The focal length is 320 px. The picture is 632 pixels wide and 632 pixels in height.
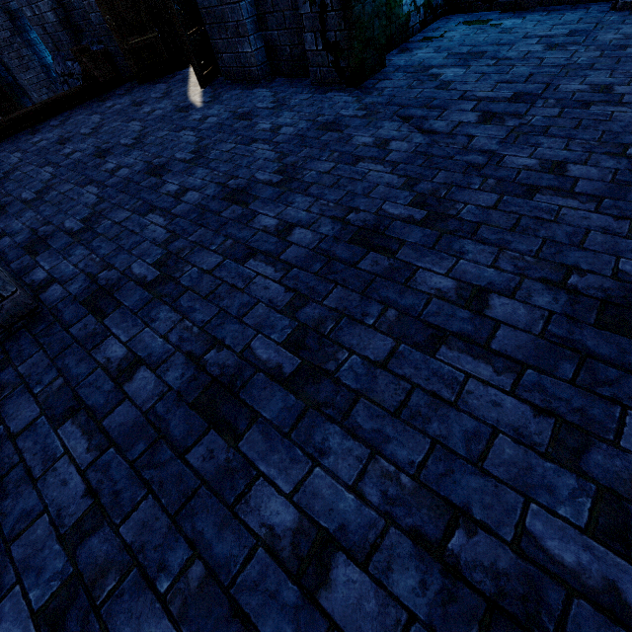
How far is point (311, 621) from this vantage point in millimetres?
1099

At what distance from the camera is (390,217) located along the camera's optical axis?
2.40m

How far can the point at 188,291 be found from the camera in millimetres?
2309

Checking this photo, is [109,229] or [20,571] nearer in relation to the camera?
[20,571]

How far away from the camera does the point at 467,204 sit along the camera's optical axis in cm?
233

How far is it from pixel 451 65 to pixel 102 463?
222 inches

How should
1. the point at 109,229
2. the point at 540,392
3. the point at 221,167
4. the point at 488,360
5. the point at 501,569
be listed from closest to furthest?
the point at 501,569
the point at 540,392
the point at 488,360
the point at 109,229
the point at 221,167

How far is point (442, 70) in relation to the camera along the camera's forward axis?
4125 mm

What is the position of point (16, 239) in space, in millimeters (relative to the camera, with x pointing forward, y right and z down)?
(3357, -3184, -813)

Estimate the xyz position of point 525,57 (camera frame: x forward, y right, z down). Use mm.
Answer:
(3910, 2597, -3195)

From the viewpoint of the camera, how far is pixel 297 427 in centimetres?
153

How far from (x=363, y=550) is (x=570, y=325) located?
144 cm

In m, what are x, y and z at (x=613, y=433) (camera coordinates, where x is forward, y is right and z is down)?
(1.28, 1.20, 0.47)

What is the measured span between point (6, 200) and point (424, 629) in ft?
19.4

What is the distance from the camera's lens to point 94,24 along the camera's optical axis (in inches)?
289

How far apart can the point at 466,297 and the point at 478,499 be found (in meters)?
1.04

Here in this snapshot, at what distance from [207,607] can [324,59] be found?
217 inches

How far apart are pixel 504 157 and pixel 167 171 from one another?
11.5 feet

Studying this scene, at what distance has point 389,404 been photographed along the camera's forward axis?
1519 mm

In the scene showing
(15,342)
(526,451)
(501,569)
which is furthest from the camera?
(15,342)

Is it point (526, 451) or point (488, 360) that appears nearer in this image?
point (526, 451)

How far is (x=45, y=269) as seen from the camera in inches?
113

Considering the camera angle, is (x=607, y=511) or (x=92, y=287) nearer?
(x=607, y=511)
